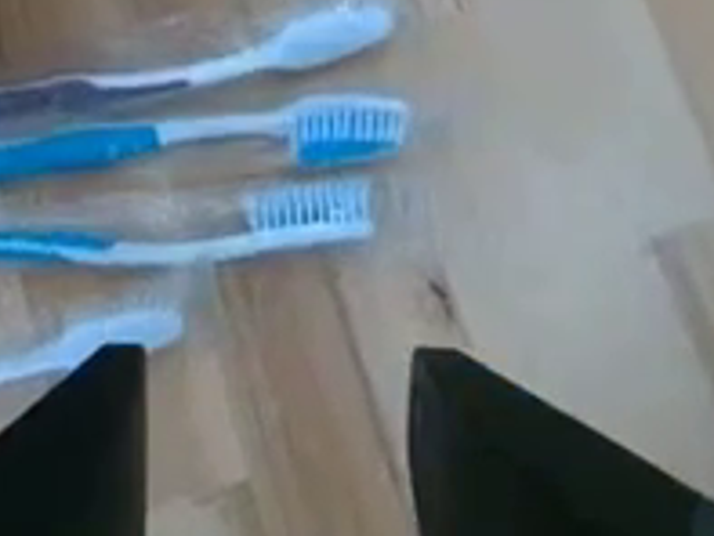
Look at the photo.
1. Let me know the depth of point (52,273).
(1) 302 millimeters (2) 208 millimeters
1
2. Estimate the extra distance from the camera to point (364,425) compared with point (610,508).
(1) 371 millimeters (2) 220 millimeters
2
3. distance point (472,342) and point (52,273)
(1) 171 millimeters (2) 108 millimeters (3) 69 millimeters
2
